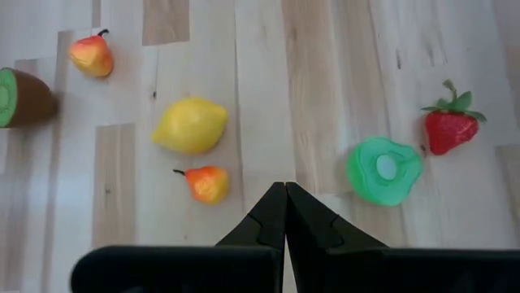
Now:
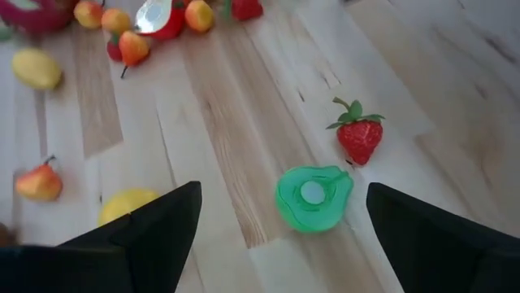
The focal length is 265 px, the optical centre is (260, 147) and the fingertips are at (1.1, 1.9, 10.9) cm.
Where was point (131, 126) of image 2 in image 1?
[201, 26]
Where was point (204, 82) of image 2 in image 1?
[296, 4]
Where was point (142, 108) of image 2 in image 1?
[218, 10]
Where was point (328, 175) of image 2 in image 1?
[405, 154]
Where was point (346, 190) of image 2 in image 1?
[415, 174]
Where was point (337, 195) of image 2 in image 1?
[406, 177]
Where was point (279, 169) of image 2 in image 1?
[352, 129]
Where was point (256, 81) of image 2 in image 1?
[355, 26]
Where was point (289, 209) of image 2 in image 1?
[363, 176]
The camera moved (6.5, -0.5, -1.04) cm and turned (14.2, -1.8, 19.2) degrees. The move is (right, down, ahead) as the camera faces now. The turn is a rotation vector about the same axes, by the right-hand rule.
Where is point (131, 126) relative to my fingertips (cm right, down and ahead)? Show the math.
In image 1: (201, 26)
Lens distortion: small
With the camera's turn undone = (201, 26) rotated by (-14.2, 1.8, -19.2) degrees = (190, 120)
Parallax in x = 190 - 131 = 59 px
Pixels from centre = 190 - 260 = -70 px
Depth = (focal length * move right - pixels from centre * move ahead) / parallax = (265 * 6.5 - (-70) * (-1.04)) / 59 = (1722.5 - 72.8) / 59 = 1649.7 / 59 = 28.0 cm
Right of the camera ≈ -13.8 cm
Down from the camera ≈ -2.2 cm
From the fingertips = (right, down, depth) - fingertips = (-13.8, -2.2, 28.0) - (1.1, 1.9, 10.9) = (-14.9, -4.1, 17.1) cm
Between the fingers? no
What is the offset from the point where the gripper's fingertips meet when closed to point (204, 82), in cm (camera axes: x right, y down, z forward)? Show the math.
In image 1: (296, 4)
Lens distortion: small
With the camera's turn undone = (296, 4) rotated by (-14.2, 1.8, -19.2) degrees = (266, 74)
Parallax in x = 266 - 204 = 62 px
Pixels from centre = 266 - 260 = 6 px
Depth = (focal length * move right - pixels from centre * move ahead) / parallax = (265 * 6.5 - 6 * (-1.04)) / 62 = (1722.5 - (-6.24)) / 62 = 1728.74 / 62 = 27.9 cm
Right of the camera = (x - centre x) * depth / focal length = (204 - 260) * 27.9 / 265 = -5.9 cm
Down from the camera = (y - centre y) * depth / focal length = (82 - 147) * 27.9 / 265 = -6.8 cm
From the fingertips = (right, down, depth) - fingertips = (-5.9, -6.8, 27.9) - (1.1, 1.9, 10.9) = (-7.0, -8.7, 17.0) cm
Between the fingers? no
